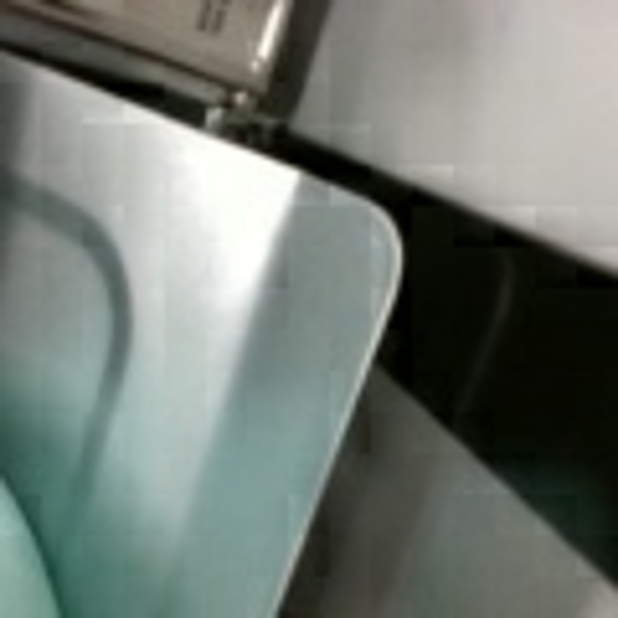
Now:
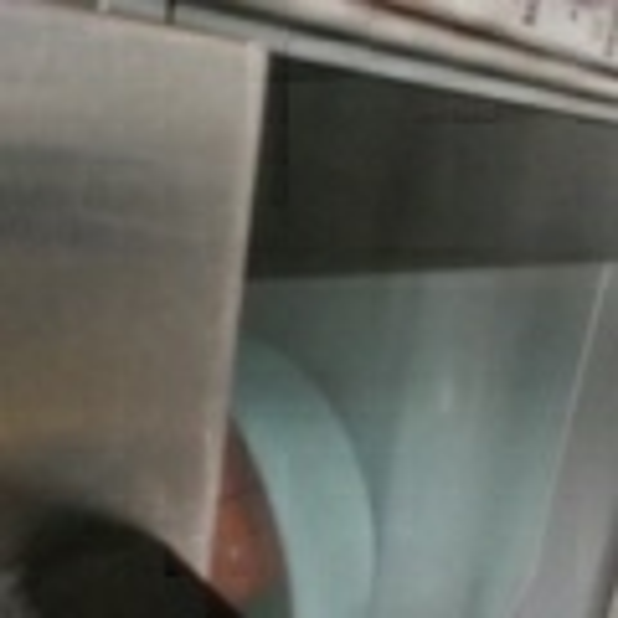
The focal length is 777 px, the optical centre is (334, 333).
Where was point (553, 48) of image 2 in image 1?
out of view
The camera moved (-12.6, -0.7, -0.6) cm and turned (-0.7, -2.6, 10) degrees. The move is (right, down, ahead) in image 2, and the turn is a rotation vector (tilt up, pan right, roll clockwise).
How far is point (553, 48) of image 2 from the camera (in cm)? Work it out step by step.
In image 1: out of view, so can't triangulate
Depth ≈ 11.9 cm
